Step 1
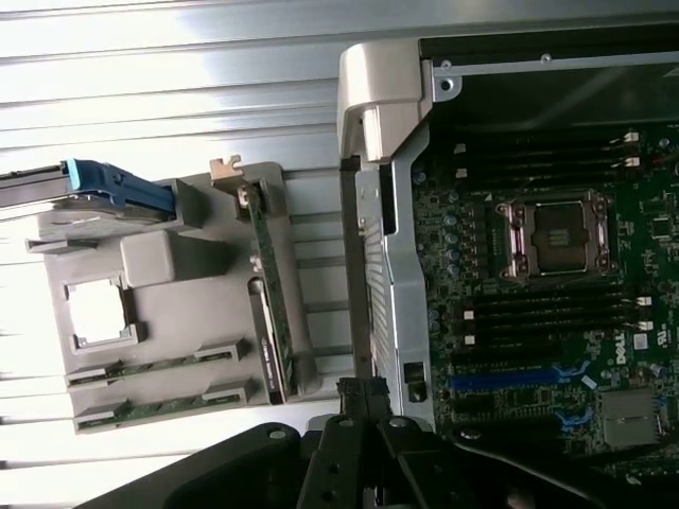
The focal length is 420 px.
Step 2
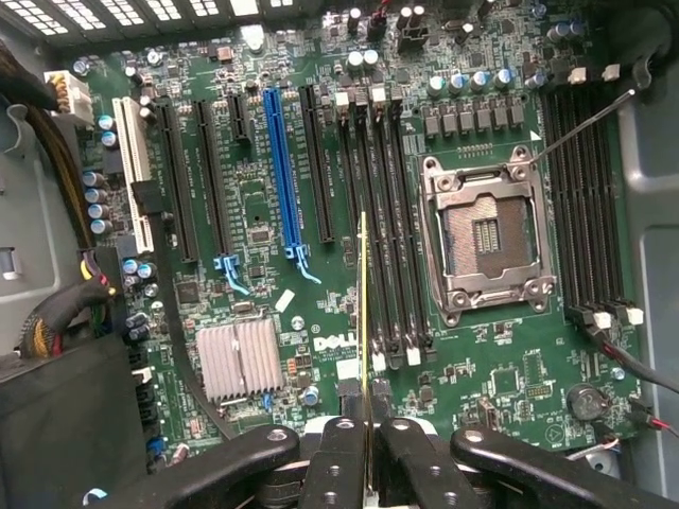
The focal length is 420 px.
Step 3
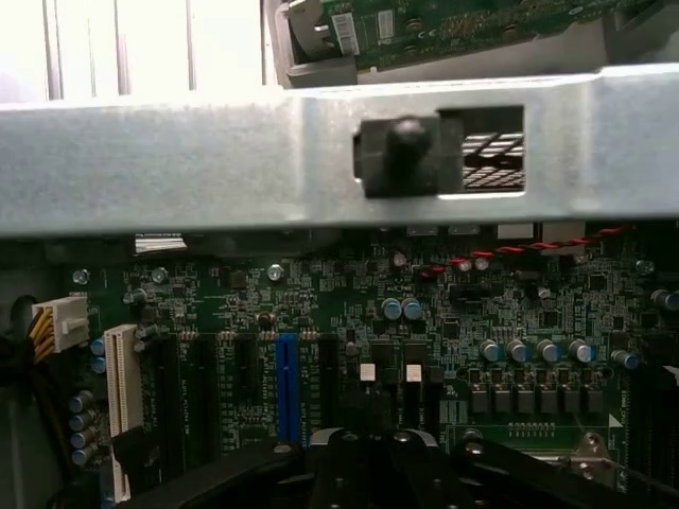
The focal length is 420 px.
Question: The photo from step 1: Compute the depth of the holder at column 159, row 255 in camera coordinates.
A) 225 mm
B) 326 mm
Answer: A) 225 mm

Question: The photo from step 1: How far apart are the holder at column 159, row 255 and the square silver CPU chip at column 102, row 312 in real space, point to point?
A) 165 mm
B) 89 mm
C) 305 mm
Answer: A) 165 mm

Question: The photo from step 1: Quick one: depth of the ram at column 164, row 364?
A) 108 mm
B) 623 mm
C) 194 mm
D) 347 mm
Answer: D) 347 mm

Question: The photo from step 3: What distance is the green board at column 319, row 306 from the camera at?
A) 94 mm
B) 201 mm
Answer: B) 201 mm

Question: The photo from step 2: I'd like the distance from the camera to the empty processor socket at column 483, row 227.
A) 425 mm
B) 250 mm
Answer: B) 250 mm

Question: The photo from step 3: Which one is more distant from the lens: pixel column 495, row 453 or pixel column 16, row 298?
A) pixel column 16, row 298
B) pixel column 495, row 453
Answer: A) pixel column 16, row 298

